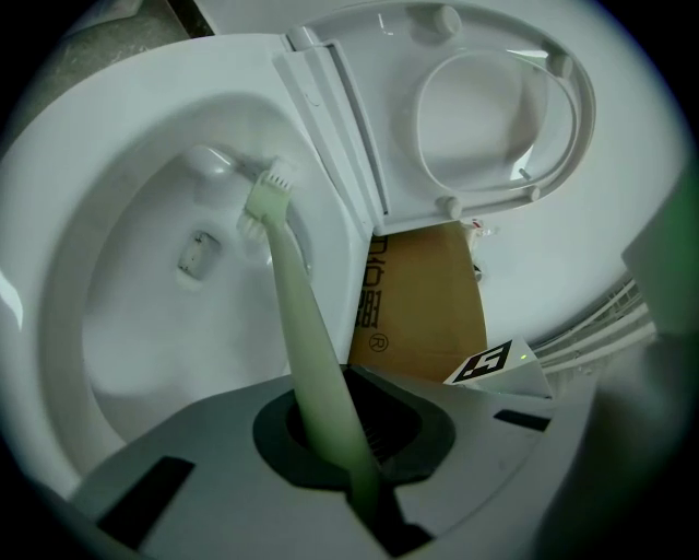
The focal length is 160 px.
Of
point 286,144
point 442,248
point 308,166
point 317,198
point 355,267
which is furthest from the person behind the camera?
point 442,248

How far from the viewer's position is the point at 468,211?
298mm

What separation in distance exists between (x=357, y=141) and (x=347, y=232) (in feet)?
0.477

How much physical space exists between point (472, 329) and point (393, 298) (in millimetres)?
156

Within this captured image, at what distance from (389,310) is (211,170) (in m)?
0.372

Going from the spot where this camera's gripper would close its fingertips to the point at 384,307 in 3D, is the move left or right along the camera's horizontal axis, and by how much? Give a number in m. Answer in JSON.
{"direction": "right", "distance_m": 0.059}

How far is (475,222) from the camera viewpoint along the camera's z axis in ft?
1.701

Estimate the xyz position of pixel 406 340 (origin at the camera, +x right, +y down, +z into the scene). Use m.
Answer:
(0.099, 0.103, 0.270)

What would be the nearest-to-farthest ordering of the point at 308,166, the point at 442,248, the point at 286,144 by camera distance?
the point at 286,144 < the point at 308,166 < the point at 442,248

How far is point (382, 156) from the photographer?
235mm

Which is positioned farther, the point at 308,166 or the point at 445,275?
the point at 445,275

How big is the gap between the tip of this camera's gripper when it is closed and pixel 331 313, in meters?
0.147

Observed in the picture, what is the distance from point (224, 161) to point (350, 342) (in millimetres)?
334

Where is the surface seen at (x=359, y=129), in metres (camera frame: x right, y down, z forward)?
(0.015, -0.230, 0.198)

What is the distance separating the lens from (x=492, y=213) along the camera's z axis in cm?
28.4

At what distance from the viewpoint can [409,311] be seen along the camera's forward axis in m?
0.296

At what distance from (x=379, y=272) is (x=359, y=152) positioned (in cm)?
23.4

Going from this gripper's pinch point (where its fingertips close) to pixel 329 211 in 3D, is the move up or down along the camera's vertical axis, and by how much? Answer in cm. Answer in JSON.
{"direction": "up", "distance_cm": 16.5}

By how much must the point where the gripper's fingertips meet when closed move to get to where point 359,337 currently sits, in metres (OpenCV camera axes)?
(0.010, 0.051, 0.187)

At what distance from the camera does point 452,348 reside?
24.0 cm

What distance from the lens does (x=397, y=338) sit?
0.277 m

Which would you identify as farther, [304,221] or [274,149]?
[304,221]

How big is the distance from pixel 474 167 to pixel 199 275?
621 mm

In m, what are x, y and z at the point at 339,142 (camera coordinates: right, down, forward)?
(-0.015, -0.193, 0.190)

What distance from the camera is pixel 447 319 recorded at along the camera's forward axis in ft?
0.876

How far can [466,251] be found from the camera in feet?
1.080
